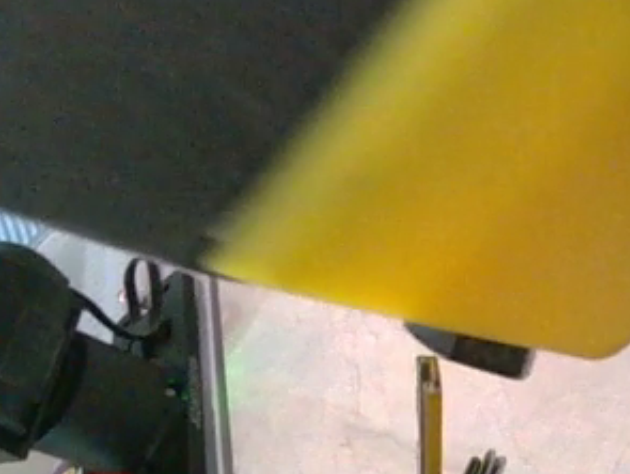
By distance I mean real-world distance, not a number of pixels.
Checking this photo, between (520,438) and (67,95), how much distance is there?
0.903ft

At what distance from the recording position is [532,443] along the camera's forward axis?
0.952ft

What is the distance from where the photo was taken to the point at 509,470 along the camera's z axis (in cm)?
29.2

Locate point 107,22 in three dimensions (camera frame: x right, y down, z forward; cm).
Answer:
(-1.1, -1.1, 4.6)

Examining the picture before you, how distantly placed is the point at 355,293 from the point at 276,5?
0.02 metres

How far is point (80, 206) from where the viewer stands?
4.8 centimetres

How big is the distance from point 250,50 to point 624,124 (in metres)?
0.02

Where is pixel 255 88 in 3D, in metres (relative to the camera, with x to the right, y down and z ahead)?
(-0.003, -0.008, 0.046)

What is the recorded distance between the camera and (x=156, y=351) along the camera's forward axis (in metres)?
0.50

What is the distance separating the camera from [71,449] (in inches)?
16.62

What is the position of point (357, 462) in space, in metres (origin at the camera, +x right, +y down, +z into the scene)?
(0.018, 0.094, 0.350)

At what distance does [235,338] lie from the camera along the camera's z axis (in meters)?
0.46

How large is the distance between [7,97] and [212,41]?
0.01 meters

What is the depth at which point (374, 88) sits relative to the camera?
0.05m

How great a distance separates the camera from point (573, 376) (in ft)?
0.95

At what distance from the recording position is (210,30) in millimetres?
46

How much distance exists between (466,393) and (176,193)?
0.29 m
